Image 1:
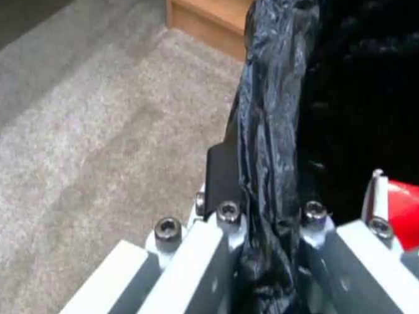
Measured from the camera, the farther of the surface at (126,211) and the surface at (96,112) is the surface at (96,112).
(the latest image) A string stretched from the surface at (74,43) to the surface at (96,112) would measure 6.9 inches.
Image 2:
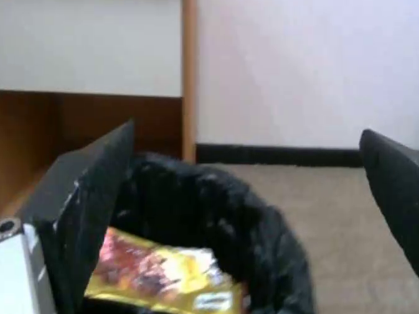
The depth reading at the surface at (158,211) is 13.9 inches.
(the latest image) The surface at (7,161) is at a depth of 24.4 inches.
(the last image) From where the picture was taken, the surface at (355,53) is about 32.5 inches away.
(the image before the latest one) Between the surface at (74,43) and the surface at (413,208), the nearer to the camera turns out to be the surface at (413,208).
